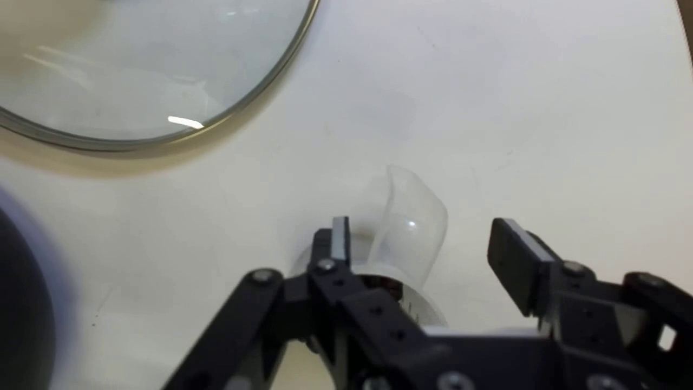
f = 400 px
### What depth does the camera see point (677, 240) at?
Approximately 26.3 cm.

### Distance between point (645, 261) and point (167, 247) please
Approximately 31.1 cm.

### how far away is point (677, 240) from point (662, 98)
Approximately 9.4 cm.

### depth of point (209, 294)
Approximately 25.6 cm.

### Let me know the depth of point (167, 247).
Approximately 24.8 cm.

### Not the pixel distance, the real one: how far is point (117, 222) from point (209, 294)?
Approximately 7.2 cm.

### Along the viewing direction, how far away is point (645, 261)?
Approximately 26.5 cm.

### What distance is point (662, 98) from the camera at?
Approximately 24.3 cm.

